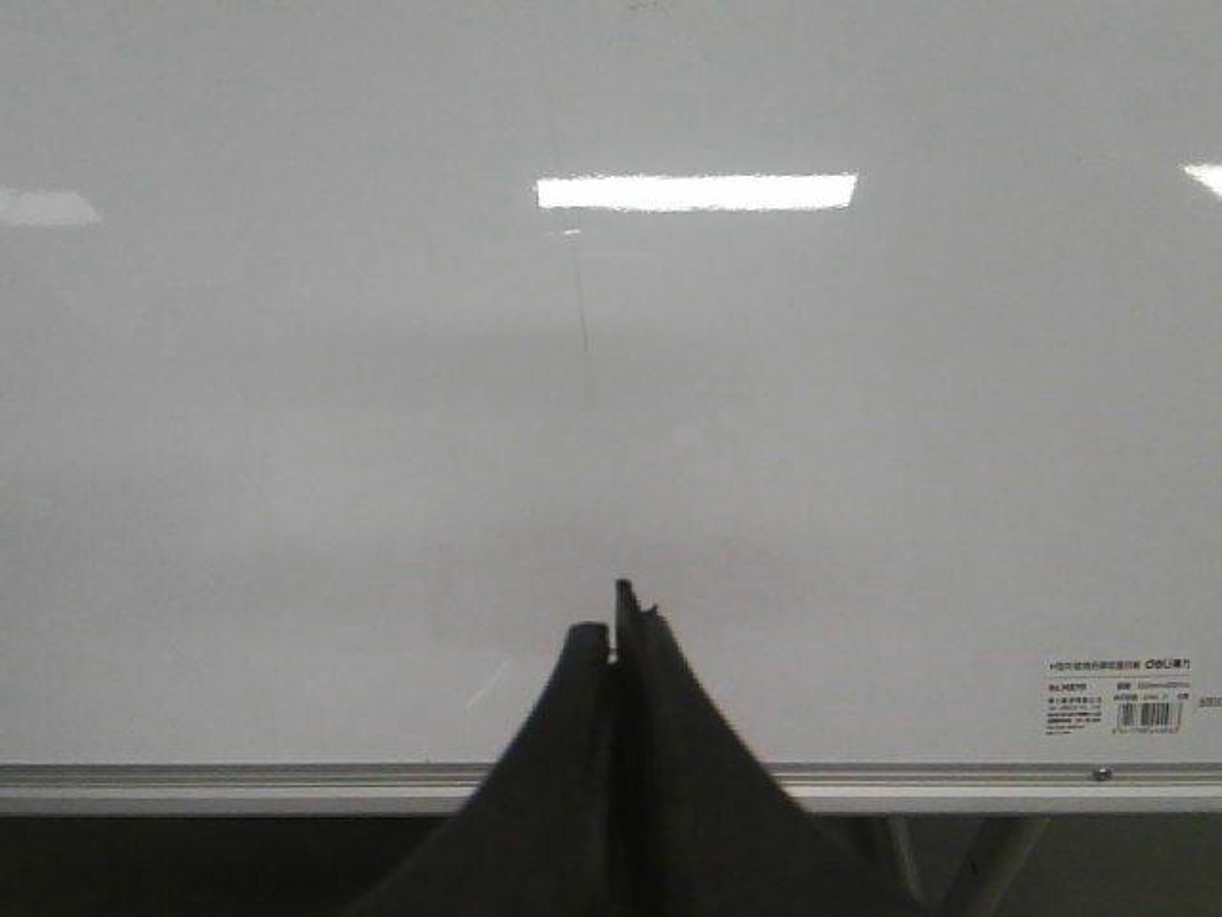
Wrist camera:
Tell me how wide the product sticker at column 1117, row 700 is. 26 millimeters.
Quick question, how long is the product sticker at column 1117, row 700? 48 millimeters.
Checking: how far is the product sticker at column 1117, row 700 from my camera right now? 315 millimeters.
